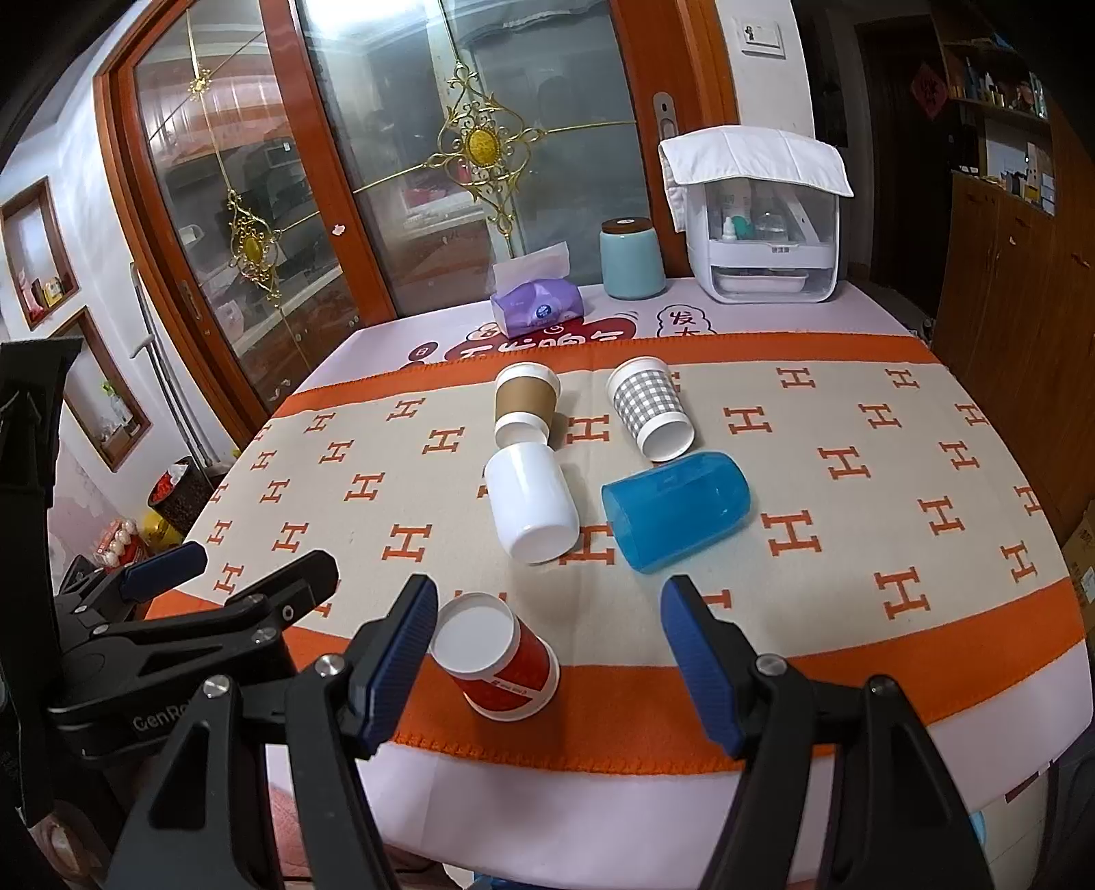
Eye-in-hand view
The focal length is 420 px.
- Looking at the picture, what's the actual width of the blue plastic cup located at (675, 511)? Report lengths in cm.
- ~7.2 cm
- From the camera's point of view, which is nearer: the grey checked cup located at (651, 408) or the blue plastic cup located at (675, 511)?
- The blue plastic cup
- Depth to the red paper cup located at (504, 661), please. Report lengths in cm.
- ~20.9 cm
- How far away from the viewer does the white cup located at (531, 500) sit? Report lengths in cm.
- ~31.9 cm
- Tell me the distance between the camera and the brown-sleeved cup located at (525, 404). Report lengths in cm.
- ~41.2 cm
